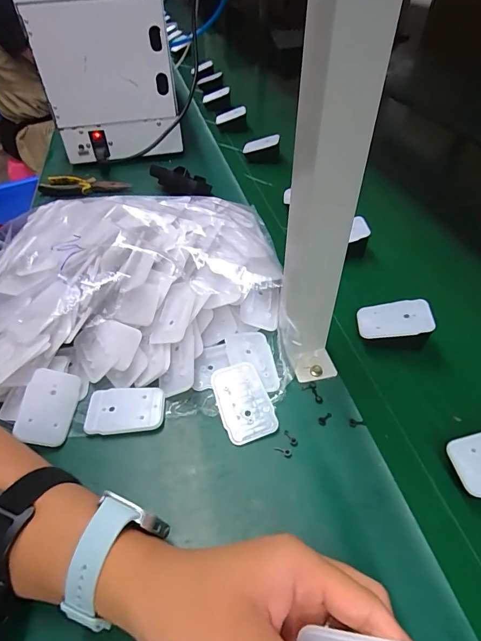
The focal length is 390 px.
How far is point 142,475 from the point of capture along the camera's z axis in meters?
0.317

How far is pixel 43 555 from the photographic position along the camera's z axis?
0.229m

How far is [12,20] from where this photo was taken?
1.088 m

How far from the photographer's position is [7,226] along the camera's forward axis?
0.484 m

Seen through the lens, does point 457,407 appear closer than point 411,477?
No

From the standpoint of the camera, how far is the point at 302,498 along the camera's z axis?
0.306m

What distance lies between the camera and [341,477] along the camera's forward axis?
316mm

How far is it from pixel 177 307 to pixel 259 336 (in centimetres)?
9.0

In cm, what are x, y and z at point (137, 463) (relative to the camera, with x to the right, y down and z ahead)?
(-8.6, 11.8, 32.5)

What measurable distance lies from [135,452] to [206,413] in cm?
6.8

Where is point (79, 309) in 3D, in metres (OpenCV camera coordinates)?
(-0.164, -0.012, 0.386)

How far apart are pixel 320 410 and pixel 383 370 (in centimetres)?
8.8

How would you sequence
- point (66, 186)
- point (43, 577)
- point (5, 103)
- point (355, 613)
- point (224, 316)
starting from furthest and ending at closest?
point (5, 103) → point (66, 186) → point (224, 316) → point (43, 577) → point (355, 613)

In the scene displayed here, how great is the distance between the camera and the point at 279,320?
41.4cm

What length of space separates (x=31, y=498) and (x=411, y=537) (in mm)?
258

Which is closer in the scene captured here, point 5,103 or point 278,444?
point 278,444

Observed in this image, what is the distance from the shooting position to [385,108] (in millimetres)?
1200

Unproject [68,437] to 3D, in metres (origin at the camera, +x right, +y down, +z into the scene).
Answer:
(-0.151, 0.102, 0.339)

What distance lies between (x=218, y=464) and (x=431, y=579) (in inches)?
6.42

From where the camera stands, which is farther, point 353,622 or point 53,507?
point 53,507

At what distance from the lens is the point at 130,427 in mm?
338

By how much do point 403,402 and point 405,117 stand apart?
1154 mm

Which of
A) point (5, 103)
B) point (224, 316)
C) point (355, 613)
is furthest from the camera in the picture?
point (5, 103)
